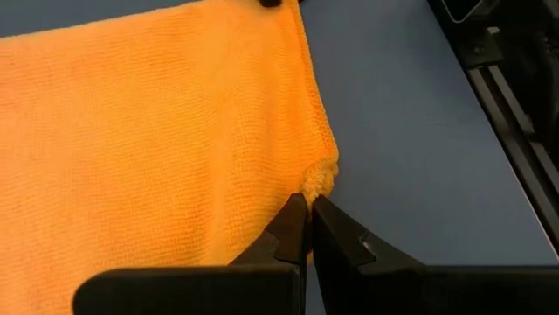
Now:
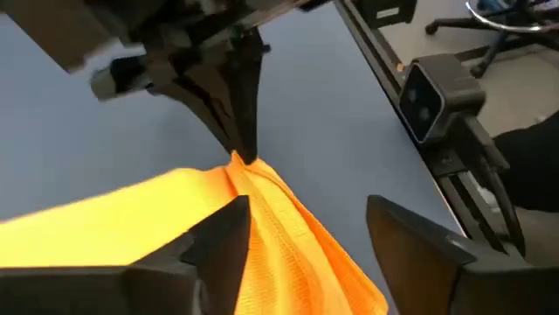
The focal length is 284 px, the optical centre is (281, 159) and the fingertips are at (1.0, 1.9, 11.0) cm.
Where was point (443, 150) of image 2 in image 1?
[475, 40]
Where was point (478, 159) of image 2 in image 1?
[537, 38]
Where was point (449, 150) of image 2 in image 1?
[484, 37]
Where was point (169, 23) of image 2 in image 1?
out of view
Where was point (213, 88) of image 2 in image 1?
out of view
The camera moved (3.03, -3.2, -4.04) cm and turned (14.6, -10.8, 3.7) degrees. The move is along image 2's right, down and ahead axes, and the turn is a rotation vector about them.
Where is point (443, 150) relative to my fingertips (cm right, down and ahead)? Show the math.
Same point in image 1: (475, 40)
Lens distortion: small
Corrected for the turn = (475, 40) rotated by (-14.6, 10.8, -3.7) degrees = (538, 92)
Parallax in x = 538 - 443 = 95 px
Pixels from centre = 538 - 281 = 257 px
Depth = (focal length * move right - pixels from centre * move ahead) / parallax = (284 * 3.03 - 257 * (-4.04)) / 95 = (860.52 - (-1038.28)) / 95 = 1898.8 / 95 = 20.0 cm
Right of the camera = (x - centre x) * depth / focal length = (443 - 281) * 20.0 / 284 = 11.4 cm
Down from the camera = (y - centre y) * depth / focal length = (150 - 159) * 20.0 / 284 = -0.6 cm
From the fingertips = (right, down, depth) - fingertips = (11.4, -0.6, 20.0) - (1.0, 1.9, 11.0) = (10.4, -2.5, 9.0) cm
If I closed now, would that point be between the fingertips? no
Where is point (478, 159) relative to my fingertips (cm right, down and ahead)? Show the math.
Same point in image 1: (537, 38)
Lens distortion: small
Corrected for the turn = (537, 38) rotated by (-14.6, 10.8, -3.7) degrees = (616, 81)
Parallax in x = 616 - 478 = 138 px
Pixels from centre = 616 - 281 = 335 px
Depth = (focal length * move right - pixels from centre * move ahead) / parallax = (284 * 3.03 - 335 * (-4.04)) / 138 = (860.52 - (-1353.4)) / 138 = 2213.92 / 138 = 16.0 cm
Right of the camera = (x - centre x) * depth / focal length = (478 - 281) * 16.0 / 284 = 11.1 cm
Down from the camera = (y - centre y) * depth / focal length = (159 - 159) * 16.0 / 284 = 0.0 cm
From the fingertips = (right, down, depth) - fingertips = (11.1, 0.0, 16.0) - (1.0, 1.9, 11.0) = (10.1, -1.9, 5.0) cm
If I closed now, would that point be between the fingertips? no
